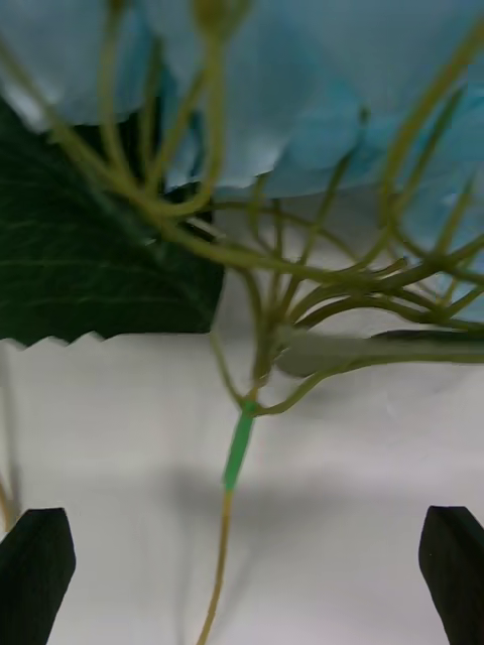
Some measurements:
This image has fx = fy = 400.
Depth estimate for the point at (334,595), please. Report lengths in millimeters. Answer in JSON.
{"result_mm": 159}

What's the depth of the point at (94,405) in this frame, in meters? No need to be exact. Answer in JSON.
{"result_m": 0.14}

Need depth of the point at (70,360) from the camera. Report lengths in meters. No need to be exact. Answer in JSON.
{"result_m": 0.13}

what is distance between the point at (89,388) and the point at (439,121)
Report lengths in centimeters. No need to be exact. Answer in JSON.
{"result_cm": 13}

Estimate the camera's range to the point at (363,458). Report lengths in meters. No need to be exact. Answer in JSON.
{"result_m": 0.13}

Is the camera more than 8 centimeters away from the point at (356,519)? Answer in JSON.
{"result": true}

